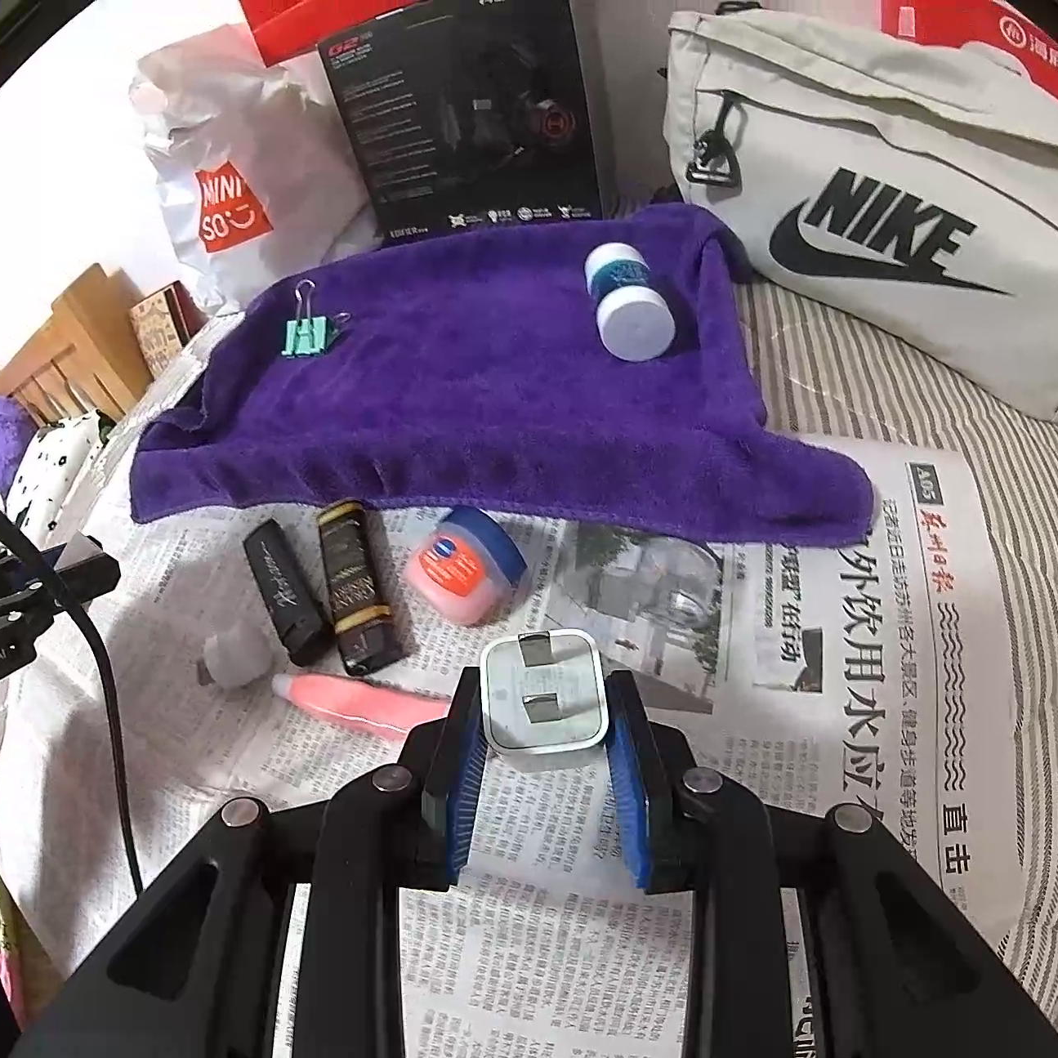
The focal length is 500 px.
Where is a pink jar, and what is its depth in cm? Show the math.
Position in the image: (464, 572)
Edge pixels: (431, 606), (506, 531)
Span in pixels = sqrt((506 - 431)^2 + (606 - 531)^2) = 106 px
Actual span ≈ 3.6 cm
Distance = focal length * actual span / span in pixels = 500 * 3.6 / 106 = 17.0 cm
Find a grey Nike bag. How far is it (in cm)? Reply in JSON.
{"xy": [904, 220], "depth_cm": 16.6}
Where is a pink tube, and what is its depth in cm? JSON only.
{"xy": [349, 695], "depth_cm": 15.6}
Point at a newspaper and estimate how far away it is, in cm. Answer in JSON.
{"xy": [864, 653], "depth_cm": 14.2}
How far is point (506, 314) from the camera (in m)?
0.278
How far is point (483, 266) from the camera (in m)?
0.301
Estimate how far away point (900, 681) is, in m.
0.133
